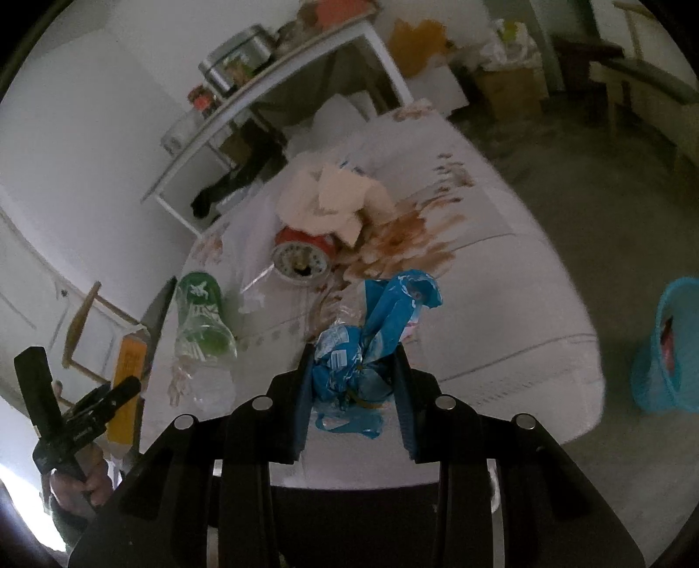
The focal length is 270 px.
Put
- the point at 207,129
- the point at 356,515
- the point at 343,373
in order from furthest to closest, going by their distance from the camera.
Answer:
the point at 207,129, the point at 356,515, the point at 343,373

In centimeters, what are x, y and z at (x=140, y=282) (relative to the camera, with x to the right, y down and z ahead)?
(-125.4, -3.5, 122.7)

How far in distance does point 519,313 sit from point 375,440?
12.3cm

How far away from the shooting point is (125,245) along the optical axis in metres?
1.170

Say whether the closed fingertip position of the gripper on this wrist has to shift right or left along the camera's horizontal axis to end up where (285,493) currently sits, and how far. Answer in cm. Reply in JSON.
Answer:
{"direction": "left", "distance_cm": 5.3}

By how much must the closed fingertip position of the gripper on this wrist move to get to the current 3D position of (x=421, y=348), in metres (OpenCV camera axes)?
(0.046, 0.004, 0.048)

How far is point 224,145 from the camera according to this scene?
137.5cm

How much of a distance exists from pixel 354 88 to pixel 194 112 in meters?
0.826

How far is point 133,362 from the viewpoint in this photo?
0.191 metres

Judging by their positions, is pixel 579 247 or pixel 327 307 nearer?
pixel 327 307

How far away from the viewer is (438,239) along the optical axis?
220 mm

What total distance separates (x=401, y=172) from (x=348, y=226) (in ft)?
0.360

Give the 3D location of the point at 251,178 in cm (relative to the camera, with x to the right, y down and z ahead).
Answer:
(-43.6, -47.4, 103.5)

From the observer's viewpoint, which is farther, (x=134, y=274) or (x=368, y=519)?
(x=134, y=274)

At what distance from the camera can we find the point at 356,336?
0.113m

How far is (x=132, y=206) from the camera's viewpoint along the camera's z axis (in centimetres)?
122.5

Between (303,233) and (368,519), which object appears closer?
(368,519)

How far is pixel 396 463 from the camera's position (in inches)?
5.47

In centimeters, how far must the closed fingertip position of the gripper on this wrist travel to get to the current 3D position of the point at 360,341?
2.1

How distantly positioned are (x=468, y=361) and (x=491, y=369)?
16 millimetres

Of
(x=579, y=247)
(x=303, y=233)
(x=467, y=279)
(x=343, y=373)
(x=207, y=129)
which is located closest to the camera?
(x=343, y=373)

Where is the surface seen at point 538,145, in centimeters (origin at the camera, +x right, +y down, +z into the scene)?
(78.1, -60.4, 82.1)

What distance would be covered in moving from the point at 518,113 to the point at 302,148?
1.079 metres

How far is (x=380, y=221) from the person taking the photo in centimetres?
26.1

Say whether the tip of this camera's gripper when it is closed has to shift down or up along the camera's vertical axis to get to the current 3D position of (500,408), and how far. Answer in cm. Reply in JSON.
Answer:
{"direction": "down", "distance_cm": 3.2}

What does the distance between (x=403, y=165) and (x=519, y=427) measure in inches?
12.39

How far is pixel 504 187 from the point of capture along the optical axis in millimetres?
214
